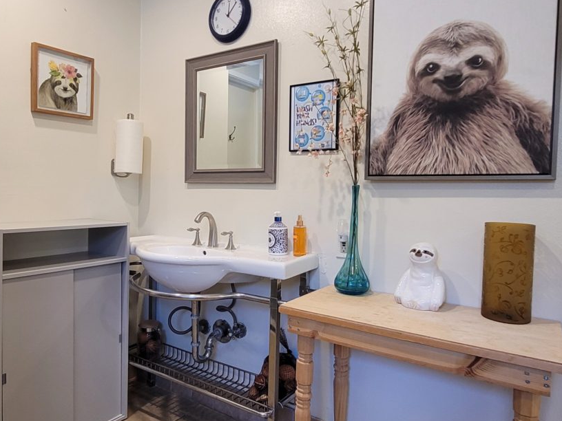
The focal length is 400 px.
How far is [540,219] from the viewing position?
1393 mm

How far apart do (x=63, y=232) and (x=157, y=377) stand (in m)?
1.00

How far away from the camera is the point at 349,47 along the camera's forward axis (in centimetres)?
168

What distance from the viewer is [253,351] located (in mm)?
1956

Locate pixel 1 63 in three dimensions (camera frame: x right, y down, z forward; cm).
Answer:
(-124, -65, 161)

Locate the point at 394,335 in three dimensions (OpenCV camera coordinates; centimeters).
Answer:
(32, 36, 119)

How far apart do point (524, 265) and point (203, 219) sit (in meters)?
1.36

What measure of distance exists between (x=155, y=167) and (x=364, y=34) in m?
1.29

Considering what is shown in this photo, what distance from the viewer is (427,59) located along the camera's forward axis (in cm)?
151

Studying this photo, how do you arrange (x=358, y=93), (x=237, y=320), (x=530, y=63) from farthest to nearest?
(x=237, y=320)
(x=358, y=93)
(x=530, y=63)

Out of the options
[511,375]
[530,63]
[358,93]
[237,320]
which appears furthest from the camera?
[237,320]

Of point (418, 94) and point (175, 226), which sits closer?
point (418, 94)

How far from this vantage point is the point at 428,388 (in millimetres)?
1582

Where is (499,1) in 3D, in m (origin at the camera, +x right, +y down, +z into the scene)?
(0.70, -0.68, 1.41)

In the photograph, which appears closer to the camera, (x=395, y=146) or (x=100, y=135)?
(x=395, y=146)

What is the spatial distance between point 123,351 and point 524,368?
1613mm

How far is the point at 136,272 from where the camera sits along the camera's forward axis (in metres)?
2.10

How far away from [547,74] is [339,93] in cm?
67

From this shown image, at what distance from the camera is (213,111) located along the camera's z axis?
6.59 feet

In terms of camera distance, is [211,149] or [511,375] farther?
[211,149]

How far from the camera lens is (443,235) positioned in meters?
1.53

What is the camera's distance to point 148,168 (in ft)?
7.42

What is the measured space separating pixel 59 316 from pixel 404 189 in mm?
1506
